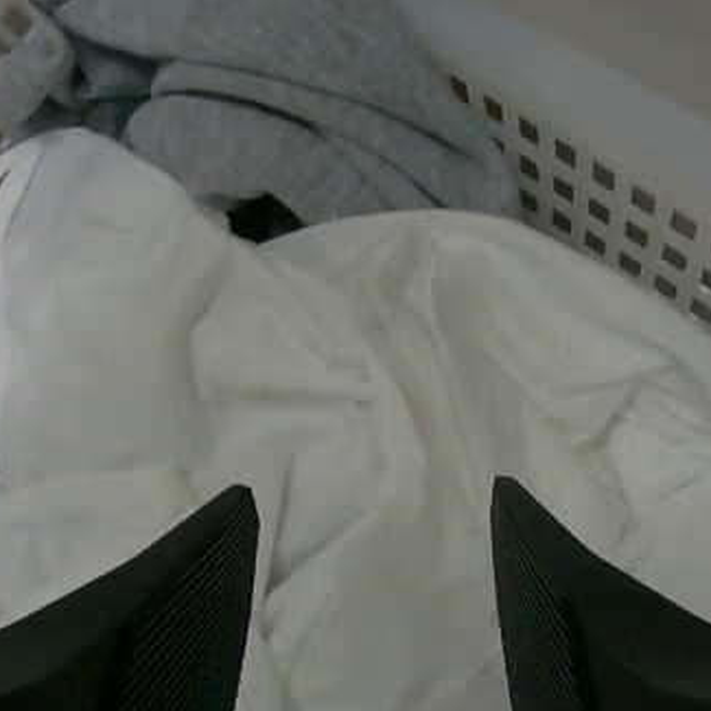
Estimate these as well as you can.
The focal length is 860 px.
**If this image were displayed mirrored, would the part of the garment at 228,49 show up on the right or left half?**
right

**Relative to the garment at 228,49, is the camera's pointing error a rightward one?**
yes

